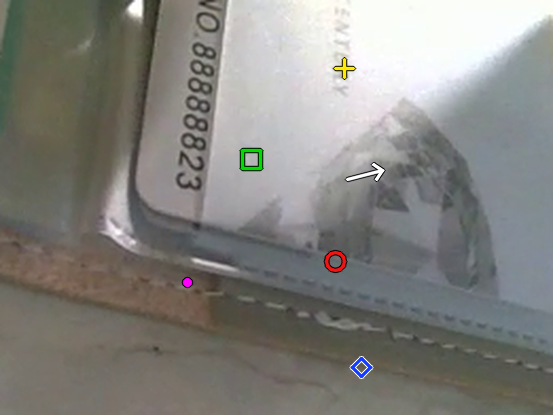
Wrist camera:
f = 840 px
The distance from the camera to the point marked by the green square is 88 millimeters.
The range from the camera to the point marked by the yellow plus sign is 99 millimeters.
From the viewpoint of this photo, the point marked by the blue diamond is 91 millimeters away.
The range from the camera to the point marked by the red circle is 89 millimeters.
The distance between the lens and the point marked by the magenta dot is 82 millimeters.
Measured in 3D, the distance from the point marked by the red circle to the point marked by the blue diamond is 12 millimeters.
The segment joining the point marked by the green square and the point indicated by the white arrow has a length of 17 millimeters.
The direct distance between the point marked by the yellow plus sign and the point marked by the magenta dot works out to 34 millimeters.
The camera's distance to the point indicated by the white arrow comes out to 97 millimeters.
